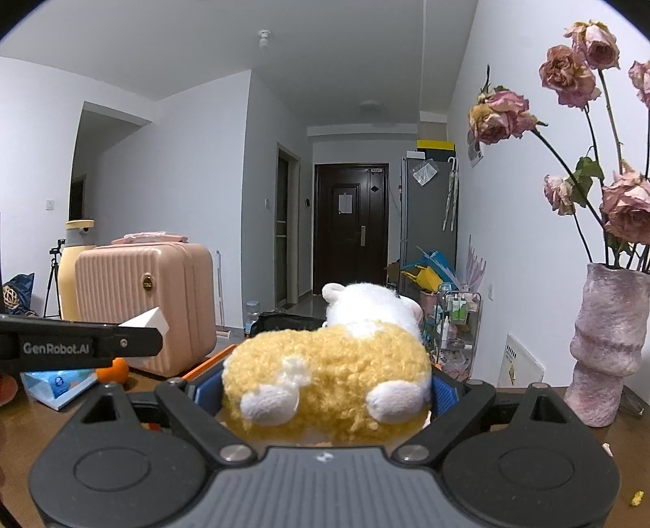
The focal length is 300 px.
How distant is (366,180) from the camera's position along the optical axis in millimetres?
4485

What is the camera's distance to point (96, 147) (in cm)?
299.9

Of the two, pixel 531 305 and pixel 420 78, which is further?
pixel 420 78

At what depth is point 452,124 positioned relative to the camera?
261.0cm

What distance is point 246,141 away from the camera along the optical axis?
2.572 metres

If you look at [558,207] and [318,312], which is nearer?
[558,207]

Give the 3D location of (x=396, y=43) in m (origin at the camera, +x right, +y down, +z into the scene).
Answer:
(0.605, -2.148, 1.885)

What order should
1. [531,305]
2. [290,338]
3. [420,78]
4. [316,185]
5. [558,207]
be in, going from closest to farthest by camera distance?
1. [290,338]
2. [558,207]
3. [531,305]
4. [420,78]
5. [316,185]

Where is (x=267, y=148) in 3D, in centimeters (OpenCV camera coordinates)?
(-64.7, -160.2, 304.3)

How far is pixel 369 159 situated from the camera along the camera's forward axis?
4.385 metres

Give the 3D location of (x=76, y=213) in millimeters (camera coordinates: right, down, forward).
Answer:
(-3752, -1197, 3269)

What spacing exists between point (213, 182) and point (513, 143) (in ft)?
8.395

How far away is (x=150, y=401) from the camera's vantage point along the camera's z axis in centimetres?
7.9

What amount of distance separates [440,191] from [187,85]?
294.6cm

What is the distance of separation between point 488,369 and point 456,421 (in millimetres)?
1721

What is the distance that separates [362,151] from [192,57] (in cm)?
302.3

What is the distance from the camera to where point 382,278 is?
4.720 metres

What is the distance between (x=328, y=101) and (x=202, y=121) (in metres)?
1.649

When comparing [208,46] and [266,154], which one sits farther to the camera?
[266,154]

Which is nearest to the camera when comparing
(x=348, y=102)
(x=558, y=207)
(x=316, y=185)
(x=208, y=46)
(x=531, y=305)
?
(x=558, y=207)

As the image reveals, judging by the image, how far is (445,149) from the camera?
264.4 centimetres

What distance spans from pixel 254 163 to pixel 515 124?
2.966 meters

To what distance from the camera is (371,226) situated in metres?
4.611
